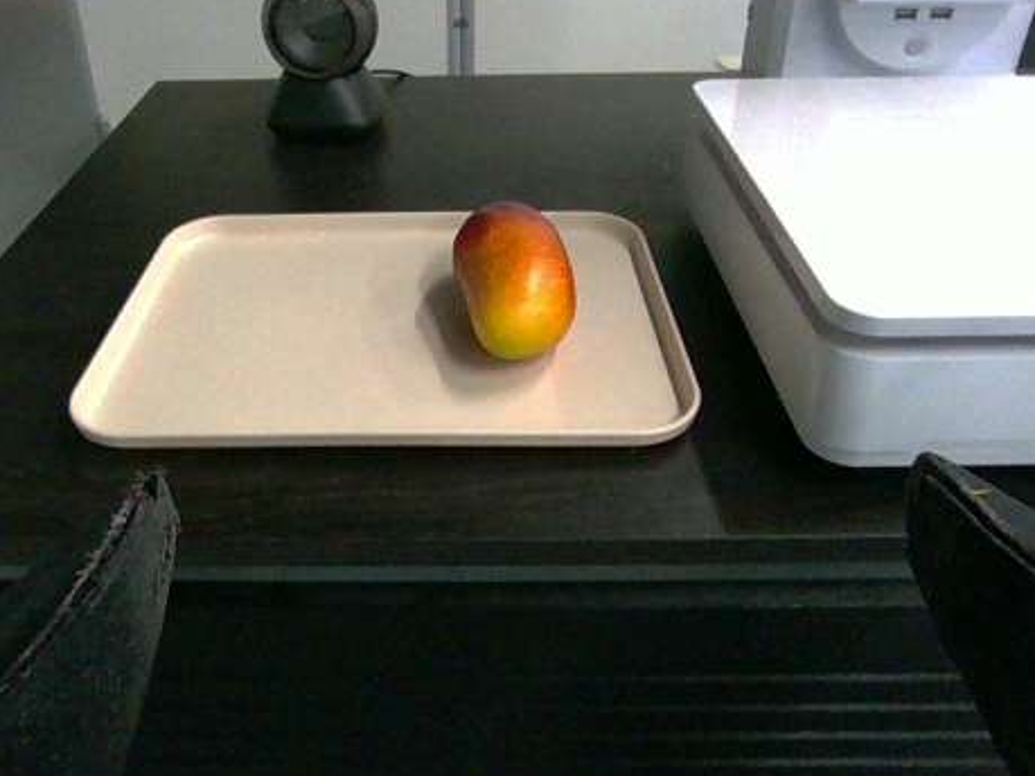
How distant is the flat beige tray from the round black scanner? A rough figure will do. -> Approximately 337 mm.
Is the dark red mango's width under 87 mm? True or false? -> True.
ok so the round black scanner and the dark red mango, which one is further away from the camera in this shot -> The round black scanner.
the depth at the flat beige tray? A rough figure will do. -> Approximately 476 mm.
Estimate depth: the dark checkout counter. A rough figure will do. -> Approximately 445 mm.
